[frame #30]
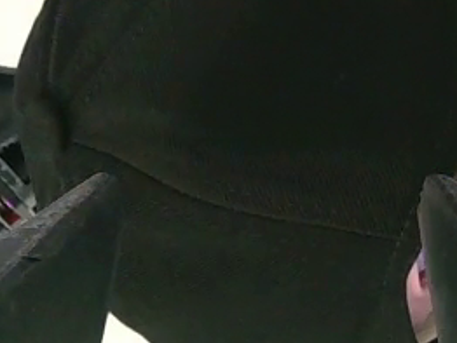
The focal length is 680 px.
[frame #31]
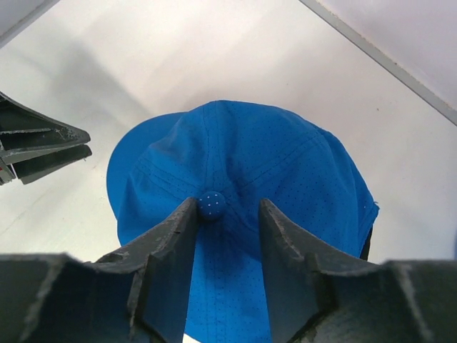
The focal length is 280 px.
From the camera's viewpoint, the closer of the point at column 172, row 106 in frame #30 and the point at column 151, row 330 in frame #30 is the point at column 172, row 106 in frame #30.
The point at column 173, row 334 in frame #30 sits 19 centimeters from the camera.
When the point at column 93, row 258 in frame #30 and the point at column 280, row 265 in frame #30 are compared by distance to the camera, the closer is the point at column 93, row 258 in frame #30.
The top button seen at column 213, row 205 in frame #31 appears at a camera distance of 15 centimeters.
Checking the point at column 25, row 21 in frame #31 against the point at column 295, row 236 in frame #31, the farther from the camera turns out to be the point at column 25, row 21 in frame #31.
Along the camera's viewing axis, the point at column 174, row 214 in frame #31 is 12 centimeters out.
